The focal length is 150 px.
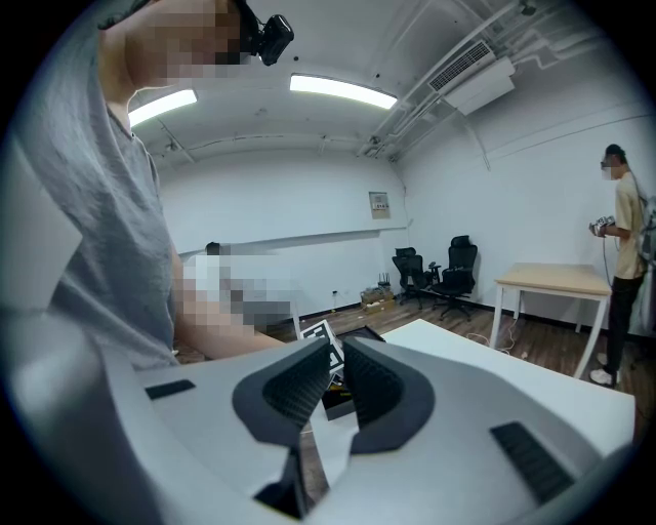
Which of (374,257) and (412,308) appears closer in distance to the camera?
(412,308)

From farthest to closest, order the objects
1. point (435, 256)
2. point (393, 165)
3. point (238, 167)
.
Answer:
point (393, 165), point (435, 256), point (238, 167)

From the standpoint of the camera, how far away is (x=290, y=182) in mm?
2231

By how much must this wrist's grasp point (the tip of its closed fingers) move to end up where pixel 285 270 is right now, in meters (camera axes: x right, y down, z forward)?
(-0.696, 0.094, 2.208)

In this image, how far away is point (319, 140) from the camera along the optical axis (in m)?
2.12

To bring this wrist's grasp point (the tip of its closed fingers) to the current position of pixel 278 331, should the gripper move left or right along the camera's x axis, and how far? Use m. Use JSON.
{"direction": "left", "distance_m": 0.763}

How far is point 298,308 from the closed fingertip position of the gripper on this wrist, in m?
2.46

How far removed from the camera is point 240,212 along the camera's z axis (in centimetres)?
204.7

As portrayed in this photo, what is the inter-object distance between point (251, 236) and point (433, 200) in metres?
2.95

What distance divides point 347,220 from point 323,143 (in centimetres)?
129.6

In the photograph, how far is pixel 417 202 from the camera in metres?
2.55

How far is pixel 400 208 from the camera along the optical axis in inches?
110.57

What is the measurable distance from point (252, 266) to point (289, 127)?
2.14 metres

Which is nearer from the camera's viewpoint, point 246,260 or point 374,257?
point 246,260

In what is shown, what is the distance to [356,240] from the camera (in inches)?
102.95

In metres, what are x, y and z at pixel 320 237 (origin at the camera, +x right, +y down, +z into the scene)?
(-0.177, -0.370, 2.447)

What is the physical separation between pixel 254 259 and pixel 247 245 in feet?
0.79

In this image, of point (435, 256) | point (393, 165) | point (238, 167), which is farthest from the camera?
point (393, 165)

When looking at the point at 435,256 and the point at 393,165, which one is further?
the point at 393,165

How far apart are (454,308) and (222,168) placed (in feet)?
13.18

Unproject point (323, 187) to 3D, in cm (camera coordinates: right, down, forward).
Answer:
(-13.1, -119.5, 238.3)

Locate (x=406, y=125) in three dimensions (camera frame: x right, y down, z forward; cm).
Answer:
(113.9, -205.4, 177.8)

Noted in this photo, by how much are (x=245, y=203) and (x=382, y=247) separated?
2.40 metres

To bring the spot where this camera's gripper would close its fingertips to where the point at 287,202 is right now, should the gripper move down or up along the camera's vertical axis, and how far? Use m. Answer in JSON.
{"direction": "up", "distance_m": 0.938}

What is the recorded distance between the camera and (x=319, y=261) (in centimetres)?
246.4

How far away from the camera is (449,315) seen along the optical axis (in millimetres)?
1785

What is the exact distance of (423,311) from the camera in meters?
2.10
